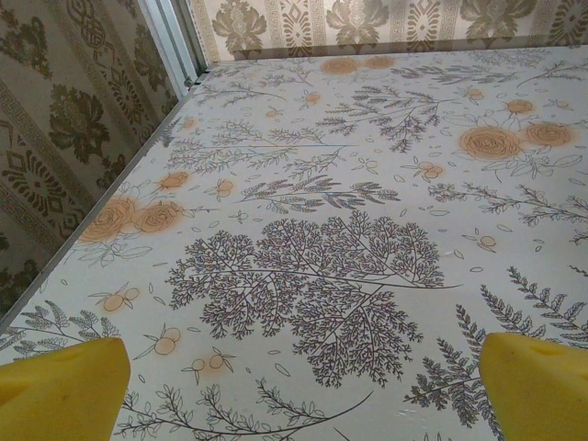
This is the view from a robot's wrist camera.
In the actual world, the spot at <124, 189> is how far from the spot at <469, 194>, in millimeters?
Approximately 249 mm
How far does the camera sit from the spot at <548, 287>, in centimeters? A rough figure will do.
Approximately 18 cm
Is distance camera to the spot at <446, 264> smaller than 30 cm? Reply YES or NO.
YES
